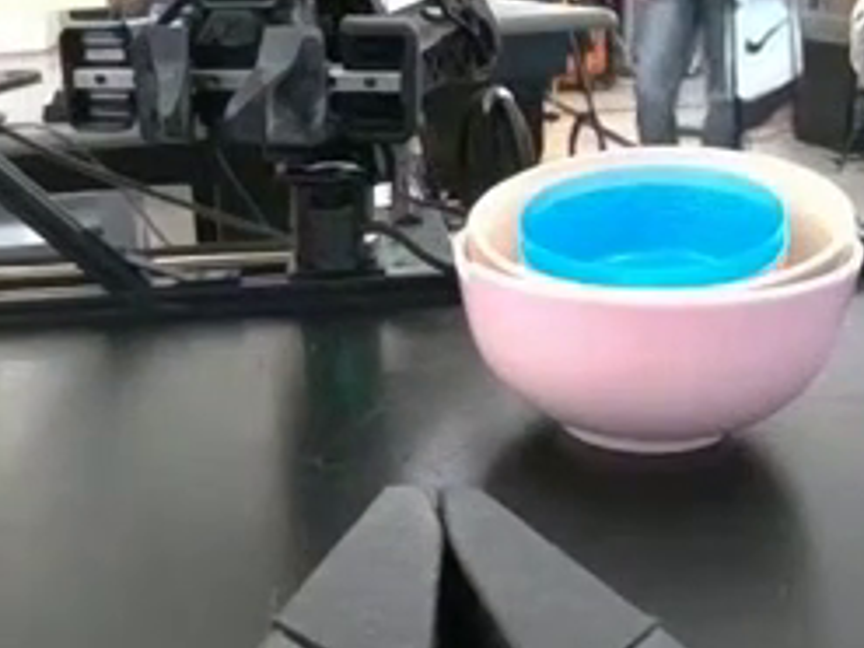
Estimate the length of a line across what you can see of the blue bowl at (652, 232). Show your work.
True span ≈ 12.6 cm
Opposite edges: (519, 225), (788, 225)
Span in pixels = 788 - 519 = 269 px
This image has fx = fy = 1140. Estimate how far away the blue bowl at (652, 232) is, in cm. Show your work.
Distance from the camera = focal length · true span / span in pixels = 1140 · 12.6 / 269 = 53.4 cm
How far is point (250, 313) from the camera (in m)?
0.724
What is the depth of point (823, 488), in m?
0.478
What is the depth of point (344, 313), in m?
0.714
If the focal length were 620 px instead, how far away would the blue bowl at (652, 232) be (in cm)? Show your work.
Distance from the camera = focal length · true span / span in pixels = 620 · 12.6 / 269 = 29.0 cm
